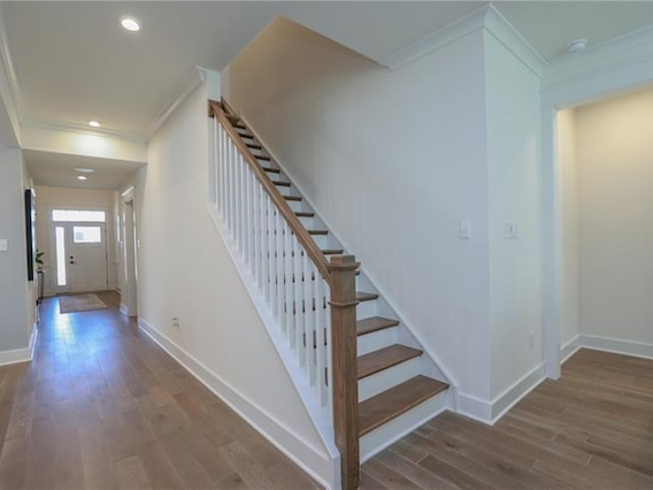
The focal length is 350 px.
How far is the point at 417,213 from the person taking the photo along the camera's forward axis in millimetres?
2601

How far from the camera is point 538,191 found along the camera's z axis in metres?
2.85

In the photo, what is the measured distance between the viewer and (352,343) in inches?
66.9

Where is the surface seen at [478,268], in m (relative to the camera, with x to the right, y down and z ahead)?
(1.01, 0.16, 2.28)

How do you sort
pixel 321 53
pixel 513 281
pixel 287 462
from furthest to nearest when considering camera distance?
pixel 321 53
pixel 513 281
pixel 287 462

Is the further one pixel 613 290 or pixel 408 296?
pixel 613 290

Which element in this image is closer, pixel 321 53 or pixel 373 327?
pixel 373 327

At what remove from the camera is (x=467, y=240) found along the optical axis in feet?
7.63

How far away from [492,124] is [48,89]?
3.79 m

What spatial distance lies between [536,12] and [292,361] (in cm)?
262

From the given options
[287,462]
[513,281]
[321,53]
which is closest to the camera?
[287,462]

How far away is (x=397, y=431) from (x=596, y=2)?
9.38 feet

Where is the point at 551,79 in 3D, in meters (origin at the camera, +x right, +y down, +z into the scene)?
(1.84, -1.35, 2.79)

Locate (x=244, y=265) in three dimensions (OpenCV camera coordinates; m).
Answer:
(-0.59, 0.15, 2.54)

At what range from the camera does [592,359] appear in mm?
3293

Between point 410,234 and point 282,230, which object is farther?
point 410,234

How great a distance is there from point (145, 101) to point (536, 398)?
173 inches

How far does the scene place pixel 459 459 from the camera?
1.89 metres

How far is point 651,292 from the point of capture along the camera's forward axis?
3.25 m

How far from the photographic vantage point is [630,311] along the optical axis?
3.37 meters

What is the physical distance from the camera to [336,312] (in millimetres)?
1679

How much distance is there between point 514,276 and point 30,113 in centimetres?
498

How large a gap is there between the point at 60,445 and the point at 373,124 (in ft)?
10.2
